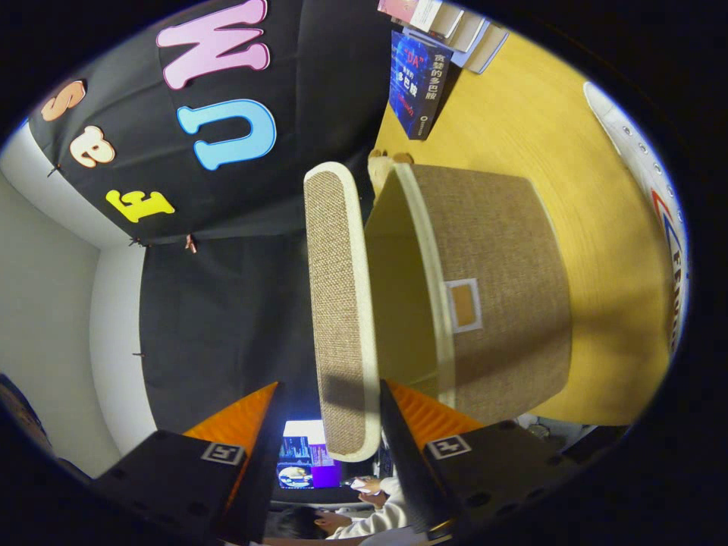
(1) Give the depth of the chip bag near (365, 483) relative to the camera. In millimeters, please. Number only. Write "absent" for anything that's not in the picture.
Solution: absent
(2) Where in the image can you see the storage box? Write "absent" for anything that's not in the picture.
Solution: (492, 295)
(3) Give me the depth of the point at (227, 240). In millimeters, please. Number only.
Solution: 1128
